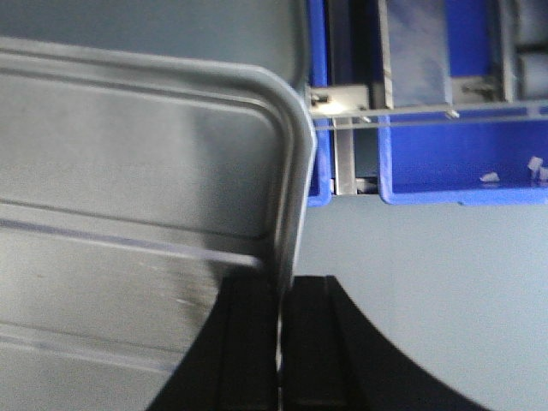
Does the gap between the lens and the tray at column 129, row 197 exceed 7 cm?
Yep.

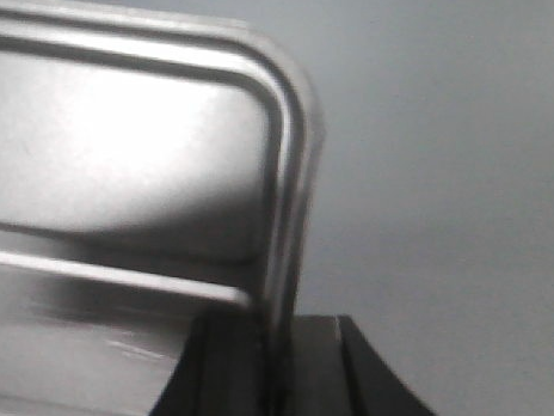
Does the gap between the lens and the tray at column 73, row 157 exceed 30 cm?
Nope.

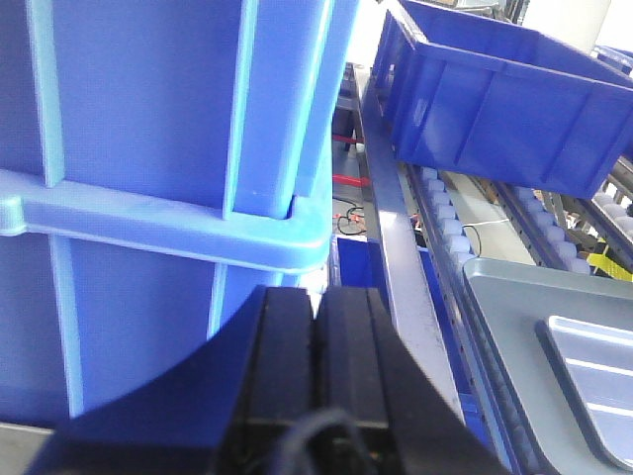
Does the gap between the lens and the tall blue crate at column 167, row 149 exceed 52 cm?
Nope.

